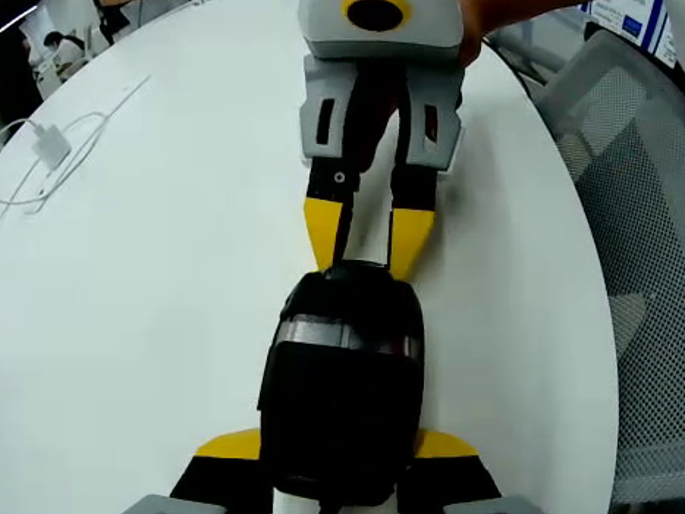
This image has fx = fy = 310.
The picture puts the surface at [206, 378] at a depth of 6.0 inches.
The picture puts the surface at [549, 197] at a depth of 8.8 inches.
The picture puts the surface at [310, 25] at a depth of 4.5 inches.
